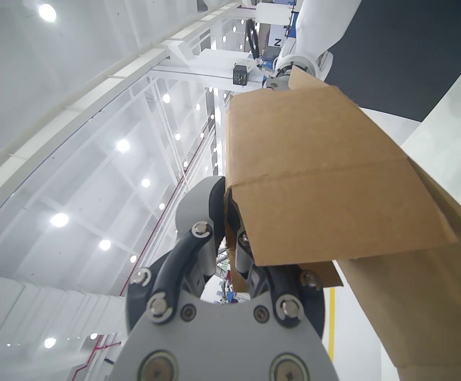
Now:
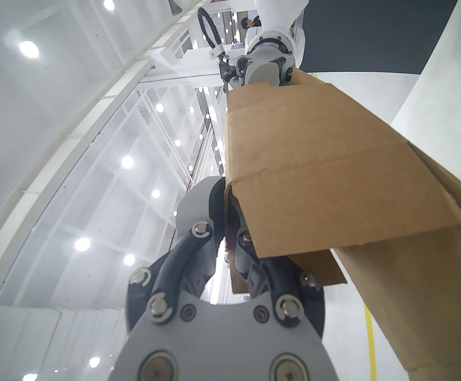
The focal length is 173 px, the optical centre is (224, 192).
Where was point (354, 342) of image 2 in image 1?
hidden
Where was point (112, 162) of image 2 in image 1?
[107, 143]
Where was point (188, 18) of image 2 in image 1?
[212, 18]
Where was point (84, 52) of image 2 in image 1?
[101, 28]
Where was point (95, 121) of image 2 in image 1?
[99, 98]
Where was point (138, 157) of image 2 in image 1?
[135, 143]
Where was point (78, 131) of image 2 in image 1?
[79, 104]
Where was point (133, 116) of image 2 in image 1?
[138, 101]
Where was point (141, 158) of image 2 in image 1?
[137, 144]
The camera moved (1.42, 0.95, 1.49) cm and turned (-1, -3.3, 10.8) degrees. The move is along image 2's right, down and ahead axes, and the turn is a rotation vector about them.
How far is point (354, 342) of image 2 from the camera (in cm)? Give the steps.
In image 1: hidden, so can't triangulate
Depth by eye ≈ 153.6 cm
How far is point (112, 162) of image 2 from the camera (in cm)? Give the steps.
In image 1: (107, 143)
Lens distortion: small
With the camera's turn undone = (107, 143) rotated by (1, 3.3, -10.8) degrees = (114, 163)
Parallax in x = 114 - 112 = 2 px, too small to triangulate
Depth by eye ≈ 470.9 cm
